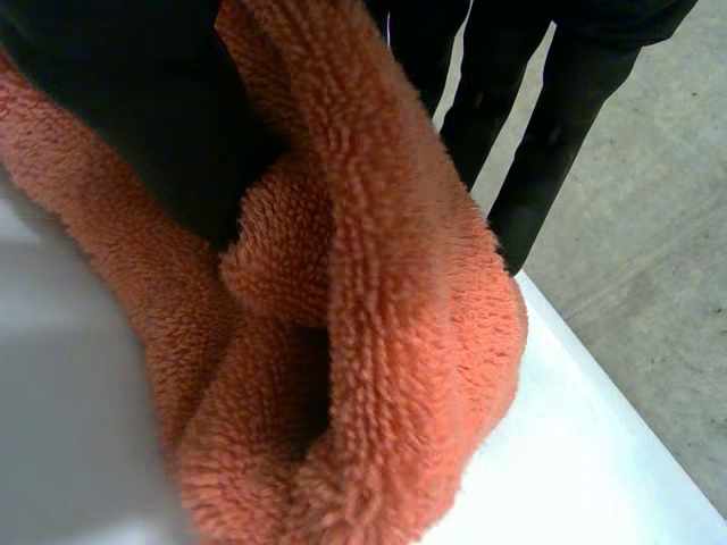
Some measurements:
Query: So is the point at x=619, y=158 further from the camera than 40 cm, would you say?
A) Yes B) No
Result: A)
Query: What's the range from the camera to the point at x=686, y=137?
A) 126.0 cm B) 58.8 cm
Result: B)
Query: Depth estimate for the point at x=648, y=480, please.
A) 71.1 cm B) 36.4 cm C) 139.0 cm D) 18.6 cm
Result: B)
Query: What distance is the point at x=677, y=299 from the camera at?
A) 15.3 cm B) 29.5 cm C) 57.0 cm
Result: C)
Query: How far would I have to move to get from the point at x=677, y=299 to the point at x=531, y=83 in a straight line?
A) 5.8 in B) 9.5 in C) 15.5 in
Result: C)
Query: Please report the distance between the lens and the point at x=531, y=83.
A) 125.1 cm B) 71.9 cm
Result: B)
